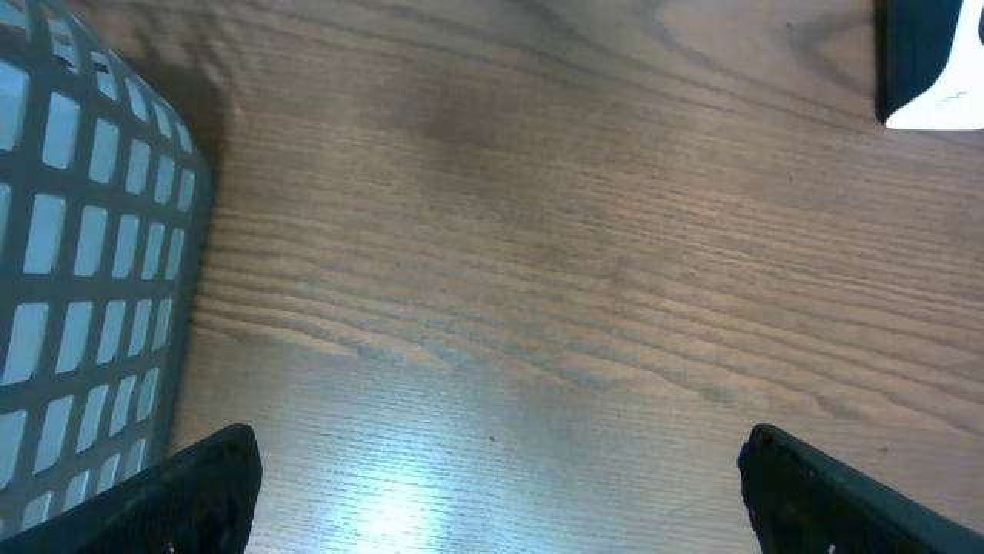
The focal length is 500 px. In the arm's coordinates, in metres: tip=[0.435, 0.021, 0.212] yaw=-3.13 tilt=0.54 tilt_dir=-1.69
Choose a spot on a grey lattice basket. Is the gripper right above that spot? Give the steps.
Grey lattice basket: pixel (103, 174)
Where the gripper would land: (466, 359)
Error right in the image ≈ -0.142 m
Error up in the image ≈ 0.079 m
Image right, in the arm's axes = (cos(yaw), sin(yaw)) = (cos(-3.13), sin(-3.13)) = (-1.000, -0.012)
Image up, in the arm's axes = (-sin(yaw), cos(yaw)) = (0.012, -1.000)
Move = error right × image right + error up × image up = -0.142 × (-1.000, -0.012) + 0.079 × (0.012, -1.000) = (0.143, -0.077) m
Target = tip + move = (0.435, 0.021) + (0.143, -0.077) = (0.578, -0.056) m
Length of the move = √(0.143² + (-0.077)²) = 0.162 m
Lined up (within 0.02 m)? 0.162 ≥ 0.02, so no
